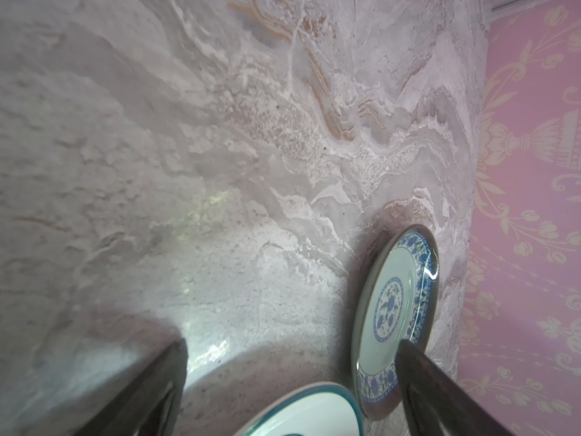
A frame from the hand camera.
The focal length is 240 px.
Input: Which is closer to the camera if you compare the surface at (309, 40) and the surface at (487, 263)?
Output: the surface at (309, 40)
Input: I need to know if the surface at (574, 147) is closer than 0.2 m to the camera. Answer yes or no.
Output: no
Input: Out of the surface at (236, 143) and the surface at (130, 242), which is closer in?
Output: the surface at (130, 242)
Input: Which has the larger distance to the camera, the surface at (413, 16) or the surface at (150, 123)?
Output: the surface at (413, 16)
